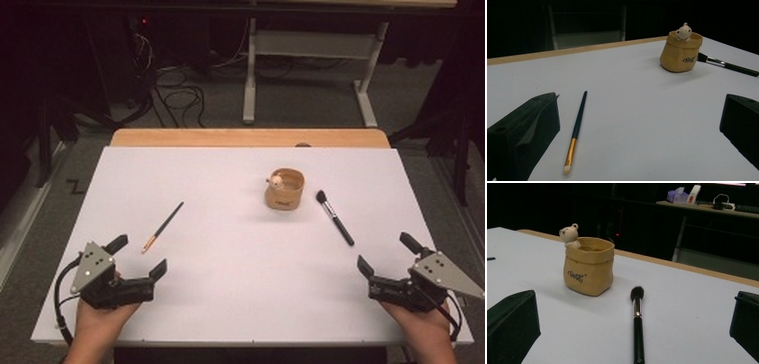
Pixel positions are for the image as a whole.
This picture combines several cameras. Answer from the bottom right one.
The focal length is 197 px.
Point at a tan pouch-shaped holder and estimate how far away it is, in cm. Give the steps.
Position in the image: (588, 266)
Edges: (565, 264), (611, 267)
Apparent size = sqrt((611 - 565)**2 + (267 - 264)**2) = 46 px
Actual size ~ 7.5 cm
Depth = focal length * actual size / apparent size = 197 * 7.5 / 46 = 32.1 cm
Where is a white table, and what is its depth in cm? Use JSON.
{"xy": [574, 360], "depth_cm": 20.8}
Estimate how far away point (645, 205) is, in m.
1.123
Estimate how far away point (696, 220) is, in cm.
155.0
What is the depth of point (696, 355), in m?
0.224
